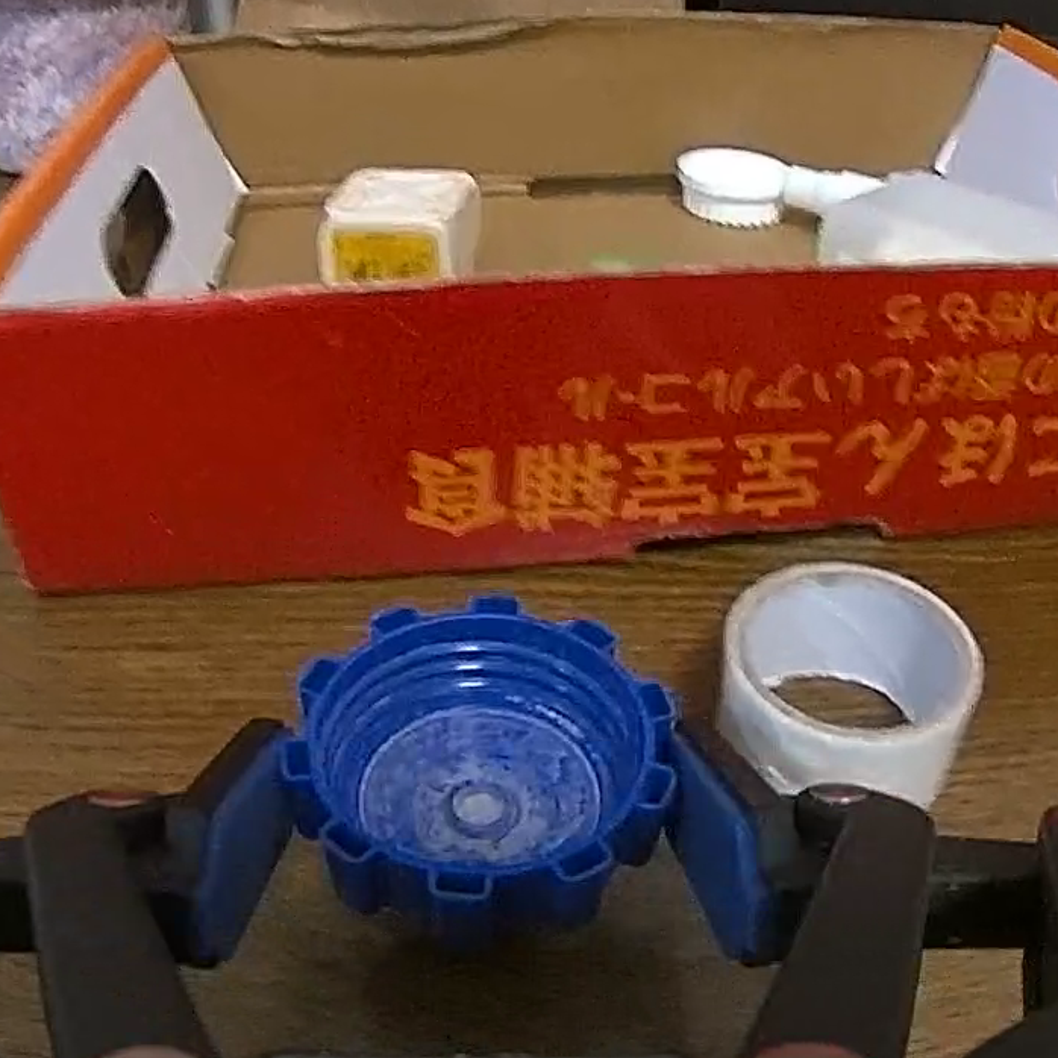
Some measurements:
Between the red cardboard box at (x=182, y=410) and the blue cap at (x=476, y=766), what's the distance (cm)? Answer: 9.7cm
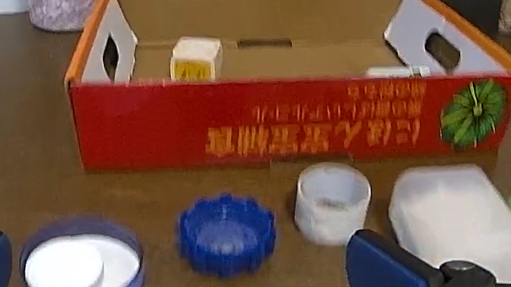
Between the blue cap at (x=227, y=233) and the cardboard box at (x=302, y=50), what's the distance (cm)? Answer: 32.0cm
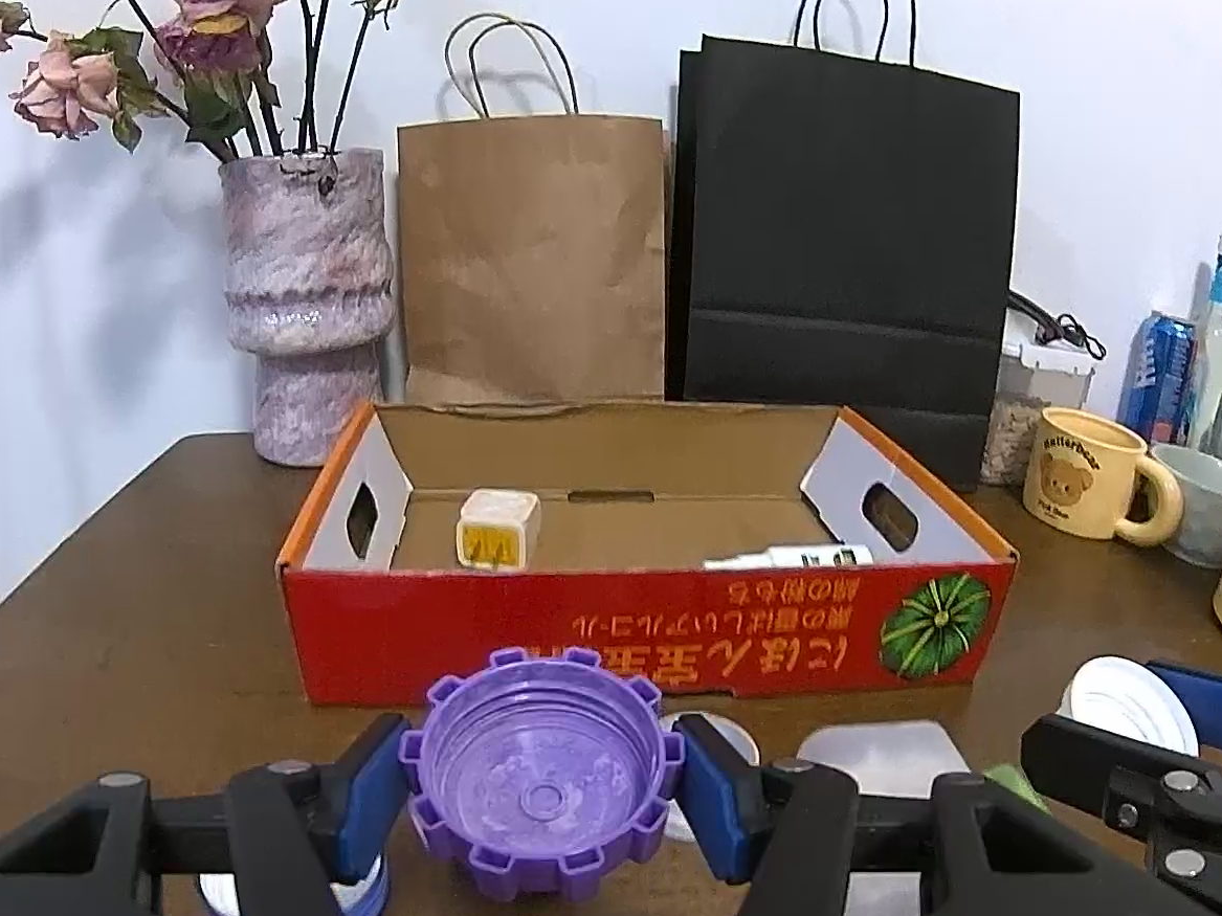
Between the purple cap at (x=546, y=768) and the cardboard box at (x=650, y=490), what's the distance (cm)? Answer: 41.9cm
